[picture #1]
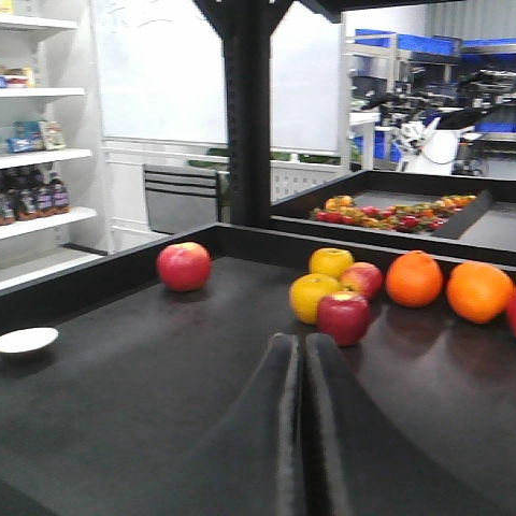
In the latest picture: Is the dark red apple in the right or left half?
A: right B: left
A
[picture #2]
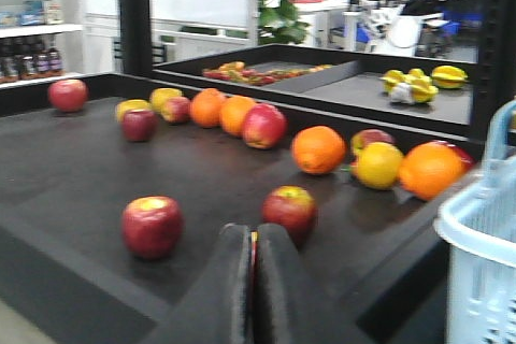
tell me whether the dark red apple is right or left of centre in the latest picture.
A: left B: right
A
